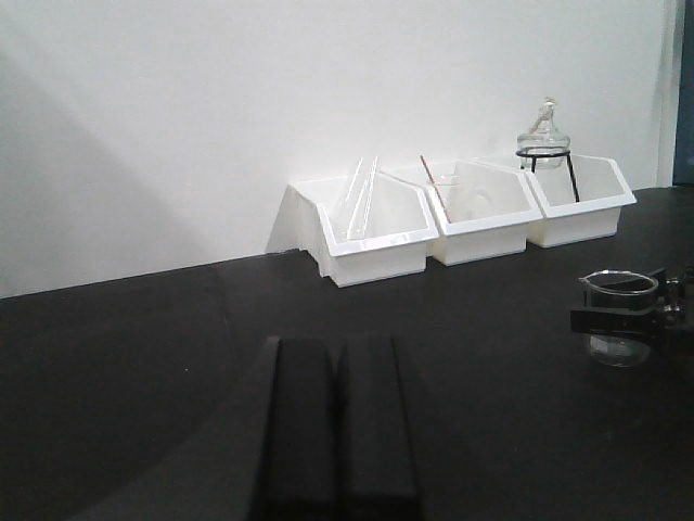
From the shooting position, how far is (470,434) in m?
0.404

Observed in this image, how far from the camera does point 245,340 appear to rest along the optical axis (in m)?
0.586

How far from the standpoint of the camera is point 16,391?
1.716 ft

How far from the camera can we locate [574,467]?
1.188 ft

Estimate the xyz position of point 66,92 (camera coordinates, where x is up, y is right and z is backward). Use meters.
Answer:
(0.198, -0.373, -0.748)

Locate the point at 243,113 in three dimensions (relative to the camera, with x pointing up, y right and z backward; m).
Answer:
(0.188, -0.141, -0.824)

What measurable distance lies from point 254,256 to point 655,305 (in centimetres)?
58.6

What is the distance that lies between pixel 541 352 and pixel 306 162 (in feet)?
1.620

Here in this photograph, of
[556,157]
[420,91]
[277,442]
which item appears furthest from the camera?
[420,91]

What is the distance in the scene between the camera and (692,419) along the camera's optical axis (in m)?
0.397

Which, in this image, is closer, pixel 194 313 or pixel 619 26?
pixel 194 313

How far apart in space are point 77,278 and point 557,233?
28.23 inches

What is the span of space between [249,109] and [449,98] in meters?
0.343

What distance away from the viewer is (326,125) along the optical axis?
86.8 centimetres

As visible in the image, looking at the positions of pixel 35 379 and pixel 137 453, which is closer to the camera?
pixel 137 453

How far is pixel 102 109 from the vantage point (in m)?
0.765

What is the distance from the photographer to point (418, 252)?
2.378 feet

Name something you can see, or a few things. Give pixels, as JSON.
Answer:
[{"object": "beaker", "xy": [619, 351]}]
